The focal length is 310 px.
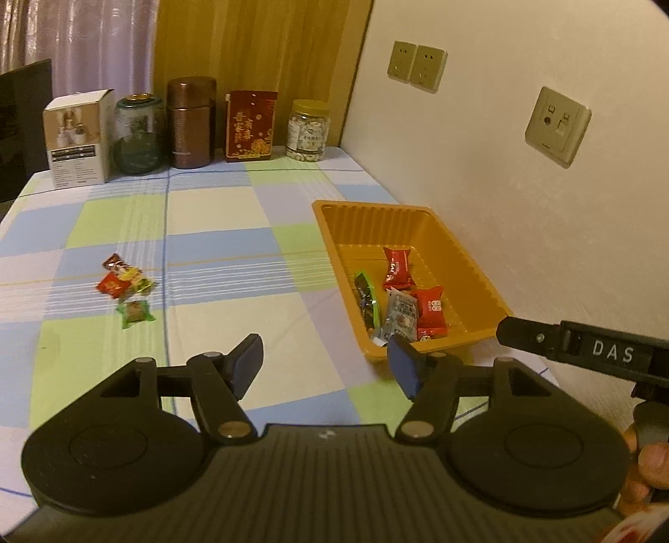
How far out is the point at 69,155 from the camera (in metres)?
0.449

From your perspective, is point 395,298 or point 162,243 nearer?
point 395,298

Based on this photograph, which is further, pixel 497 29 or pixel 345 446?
pixel 497 29

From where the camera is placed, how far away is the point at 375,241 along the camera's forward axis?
516mm

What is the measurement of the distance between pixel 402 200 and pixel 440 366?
0.603 meters

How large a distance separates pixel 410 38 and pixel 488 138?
309mm

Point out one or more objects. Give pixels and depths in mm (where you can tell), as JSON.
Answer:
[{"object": "glass jar", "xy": [139, 133]}, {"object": "red packet", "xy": [250, 125], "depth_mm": 631}, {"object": "wall", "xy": [523, 188], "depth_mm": 388}, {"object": "brown canister", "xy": [190, 120], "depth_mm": 564}, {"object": "white box", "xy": [77, 137], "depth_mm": 436}, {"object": "orange tray", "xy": [472, 266], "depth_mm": 413}]

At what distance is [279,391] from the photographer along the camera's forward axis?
0.297 m

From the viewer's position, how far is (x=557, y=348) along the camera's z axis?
133 millimetres

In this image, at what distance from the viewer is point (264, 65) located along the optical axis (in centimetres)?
62.9

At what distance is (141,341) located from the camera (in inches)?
11.98

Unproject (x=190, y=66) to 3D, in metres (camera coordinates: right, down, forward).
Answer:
(-0.307, -0.449, 0.558)

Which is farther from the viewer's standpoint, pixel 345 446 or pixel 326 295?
pixel 326 295

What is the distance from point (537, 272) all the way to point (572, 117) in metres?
0.230

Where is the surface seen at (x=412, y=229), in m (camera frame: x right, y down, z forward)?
(0.150, -0.060, 0.523)

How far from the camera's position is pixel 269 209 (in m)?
0.554

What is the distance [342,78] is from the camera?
725 mm

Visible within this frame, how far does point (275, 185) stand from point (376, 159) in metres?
0.261
